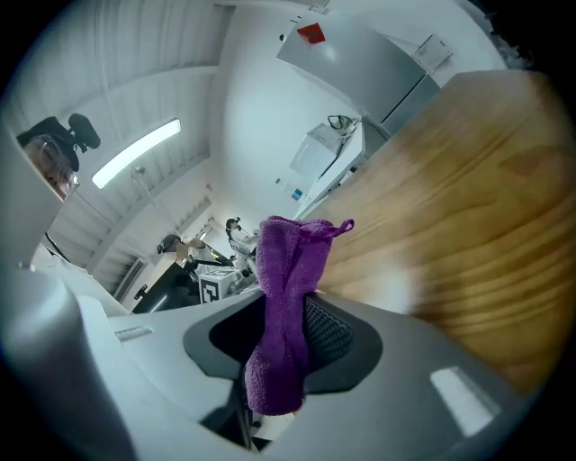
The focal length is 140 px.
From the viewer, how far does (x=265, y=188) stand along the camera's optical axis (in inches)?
101.01

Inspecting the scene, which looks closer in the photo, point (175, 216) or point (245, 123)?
point (245, 123)

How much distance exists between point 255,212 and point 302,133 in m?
2.179

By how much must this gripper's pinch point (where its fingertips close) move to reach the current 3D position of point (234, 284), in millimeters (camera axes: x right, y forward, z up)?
(-92, 129, -55)

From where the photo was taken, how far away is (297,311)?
9.3 centimetres

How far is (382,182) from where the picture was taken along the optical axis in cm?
24.7

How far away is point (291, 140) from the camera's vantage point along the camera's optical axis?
1670 mm

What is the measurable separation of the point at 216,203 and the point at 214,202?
87 mm

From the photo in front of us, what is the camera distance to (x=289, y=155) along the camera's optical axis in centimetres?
185.7

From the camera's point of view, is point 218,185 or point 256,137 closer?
point 256,137

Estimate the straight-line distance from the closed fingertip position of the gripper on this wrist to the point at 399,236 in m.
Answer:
0.163

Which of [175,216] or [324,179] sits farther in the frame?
[175,216]

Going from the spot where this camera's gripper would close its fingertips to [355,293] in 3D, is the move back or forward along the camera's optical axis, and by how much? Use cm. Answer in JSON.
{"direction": "forward", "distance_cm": 5.2}

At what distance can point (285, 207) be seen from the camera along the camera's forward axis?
8.787ft

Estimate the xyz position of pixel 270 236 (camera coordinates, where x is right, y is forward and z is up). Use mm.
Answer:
(-12, 100, -7)

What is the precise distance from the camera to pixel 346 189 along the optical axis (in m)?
0.421

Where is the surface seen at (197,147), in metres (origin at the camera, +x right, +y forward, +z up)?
(-1.819, 2.248, 1.617)

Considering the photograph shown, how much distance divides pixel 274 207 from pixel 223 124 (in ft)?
6.030

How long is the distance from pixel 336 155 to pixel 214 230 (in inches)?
179.49

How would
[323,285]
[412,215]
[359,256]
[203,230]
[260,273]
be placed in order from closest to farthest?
[260,273] → [412,215] → [359,256] → [323,285] → [203,230]

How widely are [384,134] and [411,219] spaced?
47.62 inches

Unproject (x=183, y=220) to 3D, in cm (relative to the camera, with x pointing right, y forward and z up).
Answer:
(-298.9, 336.9, 18.4)

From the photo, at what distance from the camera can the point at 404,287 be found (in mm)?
104

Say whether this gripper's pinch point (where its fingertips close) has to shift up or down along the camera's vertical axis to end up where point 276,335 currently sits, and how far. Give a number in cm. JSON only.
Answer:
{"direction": "down", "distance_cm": 3.3}

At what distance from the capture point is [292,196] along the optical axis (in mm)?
774

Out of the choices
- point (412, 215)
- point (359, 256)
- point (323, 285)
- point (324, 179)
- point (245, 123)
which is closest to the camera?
point (412, 215)

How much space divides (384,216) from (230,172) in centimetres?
304.5
